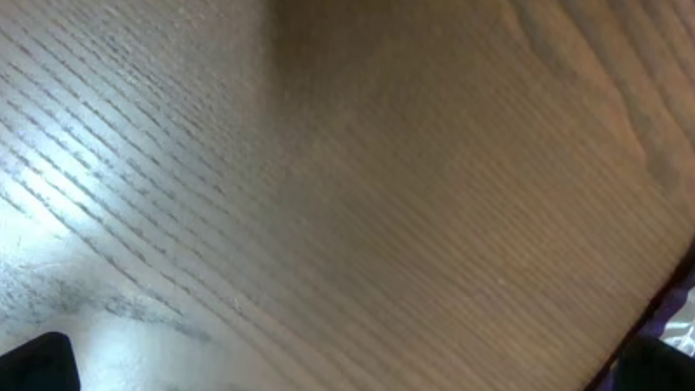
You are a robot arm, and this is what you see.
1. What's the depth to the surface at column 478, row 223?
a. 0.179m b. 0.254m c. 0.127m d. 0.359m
b
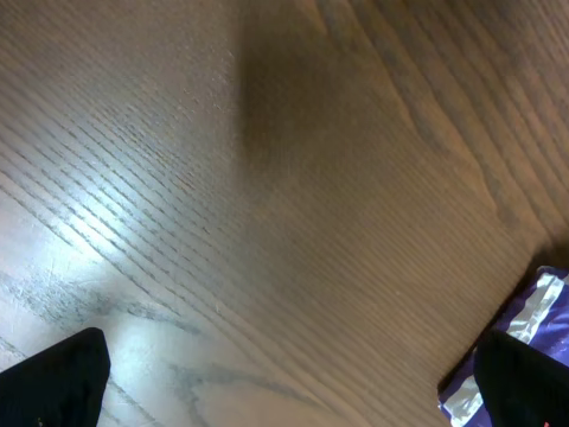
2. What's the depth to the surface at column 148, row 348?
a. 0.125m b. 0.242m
b
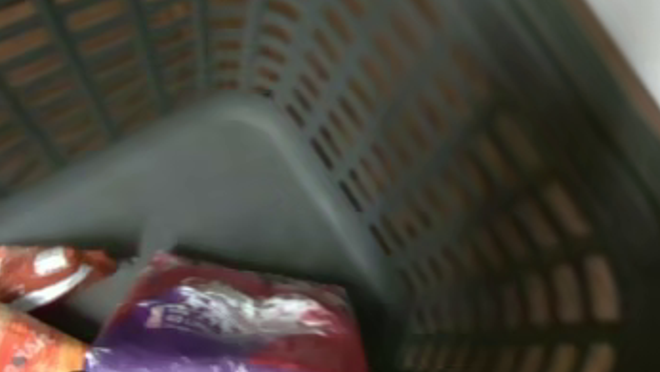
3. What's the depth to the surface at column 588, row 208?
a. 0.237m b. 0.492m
a
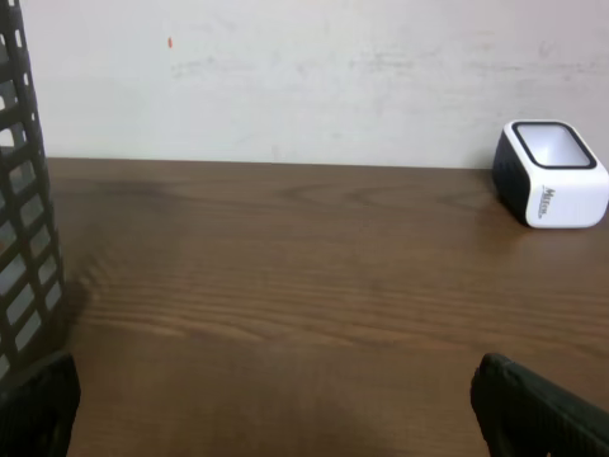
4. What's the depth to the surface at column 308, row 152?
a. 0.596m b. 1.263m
a
